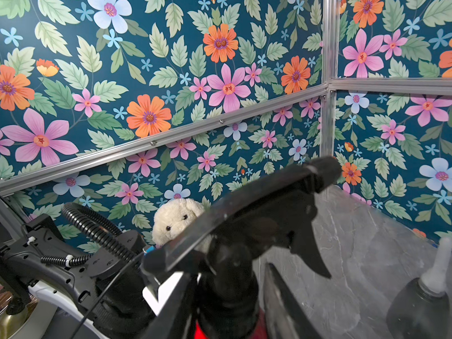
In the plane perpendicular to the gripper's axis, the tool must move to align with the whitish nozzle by 0.341 m right and 0.206 m down.
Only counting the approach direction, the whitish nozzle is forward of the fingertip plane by 0.142 m.
